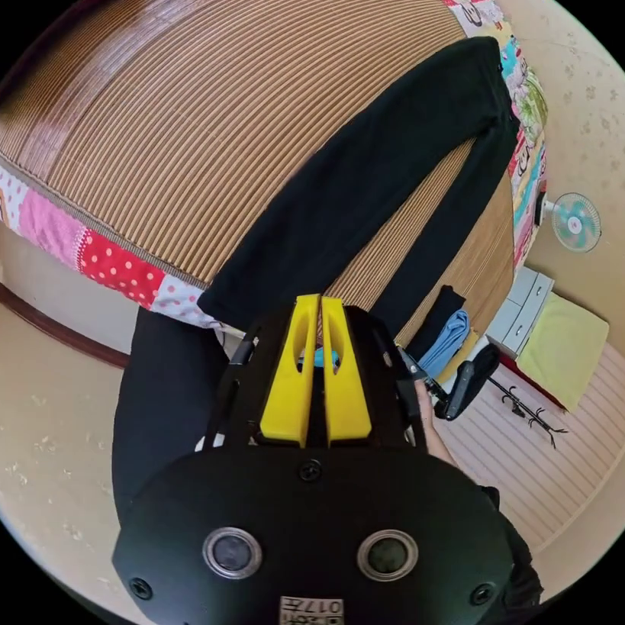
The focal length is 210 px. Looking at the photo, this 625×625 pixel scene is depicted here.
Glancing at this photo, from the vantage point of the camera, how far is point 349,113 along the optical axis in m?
0.266

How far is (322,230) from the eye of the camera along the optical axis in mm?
332

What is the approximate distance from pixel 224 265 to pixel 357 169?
10.44 inches

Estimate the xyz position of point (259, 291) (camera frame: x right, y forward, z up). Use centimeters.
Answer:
(-8.6, 34.4, 3.3)

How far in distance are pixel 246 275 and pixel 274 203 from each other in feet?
0.382

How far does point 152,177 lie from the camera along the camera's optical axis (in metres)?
0.215

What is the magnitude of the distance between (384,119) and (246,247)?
1.069 feet

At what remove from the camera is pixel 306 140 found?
27.1 centimetres

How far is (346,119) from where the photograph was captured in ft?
0.887

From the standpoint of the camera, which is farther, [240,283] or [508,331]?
[508,331]

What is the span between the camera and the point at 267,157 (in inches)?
10.48

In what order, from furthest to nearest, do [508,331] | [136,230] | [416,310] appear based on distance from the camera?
[508,331], [416,310], [136,230]

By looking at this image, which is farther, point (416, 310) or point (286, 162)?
point (416, 310)

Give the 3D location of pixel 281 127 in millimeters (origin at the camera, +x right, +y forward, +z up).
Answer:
(-51, 248, 278)

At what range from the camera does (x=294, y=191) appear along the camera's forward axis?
0.287 metres

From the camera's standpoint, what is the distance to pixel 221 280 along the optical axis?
1.015 feet

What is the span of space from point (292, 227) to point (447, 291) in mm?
552

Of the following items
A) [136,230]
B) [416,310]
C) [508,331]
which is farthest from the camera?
[508,331]

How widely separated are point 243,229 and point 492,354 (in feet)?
3.307

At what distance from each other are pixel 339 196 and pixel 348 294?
0.187 m

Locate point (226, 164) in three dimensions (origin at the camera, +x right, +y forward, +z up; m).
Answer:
(-0.128, 0.252, 0.212)

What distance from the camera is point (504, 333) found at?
1928mm

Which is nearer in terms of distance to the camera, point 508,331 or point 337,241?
point 337,241
